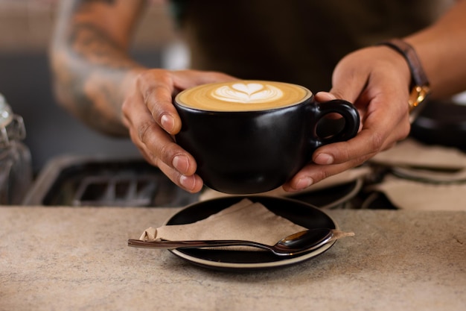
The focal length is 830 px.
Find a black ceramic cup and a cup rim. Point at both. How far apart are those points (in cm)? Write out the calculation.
Black ceramic cup: at (257, 131), depth ~ 56.3 cm
Cup rim: at (253, 110), depth ~ 56.1 cm
Difference across the image ~ 1.4 cm
Depth difference = 56.3 - 56.1 = 0.2 cm
Total distance = sqrt(difference across the image**2 + depth difference**2) = sqrt(1.4**2 + 0.2**2) = 1.4 cm
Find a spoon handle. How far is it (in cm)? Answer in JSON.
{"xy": [193, 243], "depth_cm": 58.3}
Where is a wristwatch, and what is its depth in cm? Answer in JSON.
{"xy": [415, 74], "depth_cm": 74.9}
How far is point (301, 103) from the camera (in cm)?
58.0
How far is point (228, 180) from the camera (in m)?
0.589
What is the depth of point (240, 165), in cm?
57.7
